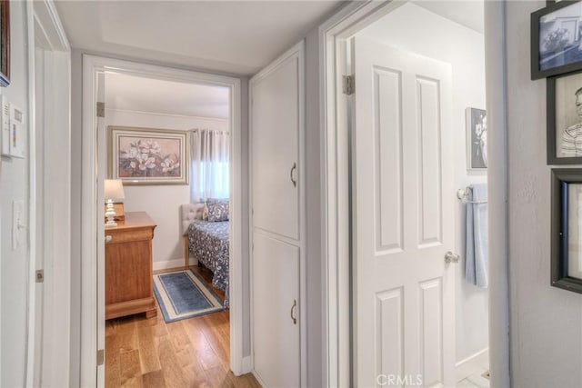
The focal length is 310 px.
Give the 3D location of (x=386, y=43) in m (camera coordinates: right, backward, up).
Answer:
(0.52, -1.72, 0.83)

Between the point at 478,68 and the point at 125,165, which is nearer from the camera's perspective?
the point at 478,68

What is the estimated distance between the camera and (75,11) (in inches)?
53.0

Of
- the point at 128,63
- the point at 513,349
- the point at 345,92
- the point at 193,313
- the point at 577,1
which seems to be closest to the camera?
the point at 577,1

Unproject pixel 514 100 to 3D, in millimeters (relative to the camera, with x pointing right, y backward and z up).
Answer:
(536, -750, 225)

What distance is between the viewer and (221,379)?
2.15 m

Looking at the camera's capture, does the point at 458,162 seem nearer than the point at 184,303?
Yes

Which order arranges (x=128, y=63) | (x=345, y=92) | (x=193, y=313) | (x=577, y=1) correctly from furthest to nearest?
(x=193, y=313) > (x=128, y=63) > (x=345, y=92) > (x=577, y=1)

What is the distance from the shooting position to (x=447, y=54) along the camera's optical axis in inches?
76.4

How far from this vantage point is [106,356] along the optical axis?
2430mm

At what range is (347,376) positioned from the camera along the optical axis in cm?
148

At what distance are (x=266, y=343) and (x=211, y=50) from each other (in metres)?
1.81

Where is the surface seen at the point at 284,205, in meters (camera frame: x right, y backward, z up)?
(-0.04, -1.77, -0.07)

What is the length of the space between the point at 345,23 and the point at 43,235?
1.79 m

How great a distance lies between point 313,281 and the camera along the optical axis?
155 cm

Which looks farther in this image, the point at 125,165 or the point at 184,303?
the point at 125,165

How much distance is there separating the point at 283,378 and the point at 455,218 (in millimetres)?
1426

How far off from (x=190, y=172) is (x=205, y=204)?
0.55 meters

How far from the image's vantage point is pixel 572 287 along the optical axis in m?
0.65

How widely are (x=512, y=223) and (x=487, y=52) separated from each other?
0.44 meters

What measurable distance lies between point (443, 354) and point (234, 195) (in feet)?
5.17

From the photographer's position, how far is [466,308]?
6.70 ft

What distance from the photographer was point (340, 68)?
1441mm
